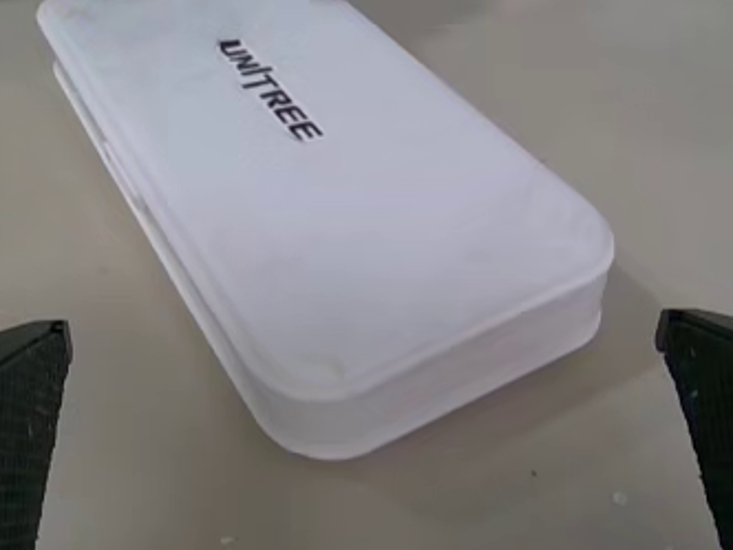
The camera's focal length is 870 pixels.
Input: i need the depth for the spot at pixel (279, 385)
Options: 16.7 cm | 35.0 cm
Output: 16.7 cm
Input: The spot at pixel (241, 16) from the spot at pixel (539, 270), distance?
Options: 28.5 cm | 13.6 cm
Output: 13.6 cm
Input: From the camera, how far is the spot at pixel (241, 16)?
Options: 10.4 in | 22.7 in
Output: 10.4 in
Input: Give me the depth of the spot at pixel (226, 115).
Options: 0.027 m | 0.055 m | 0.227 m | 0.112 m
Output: 0.227 m
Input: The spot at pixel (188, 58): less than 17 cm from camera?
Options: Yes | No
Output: No
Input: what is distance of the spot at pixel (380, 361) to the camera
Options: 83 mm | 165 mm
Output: 165 mm
